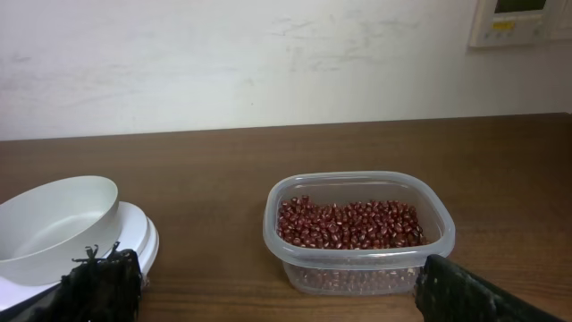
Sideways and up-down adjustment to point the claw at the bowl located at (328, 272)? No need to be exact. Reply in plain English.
Translate 37 mm to the right and 114 mm down.
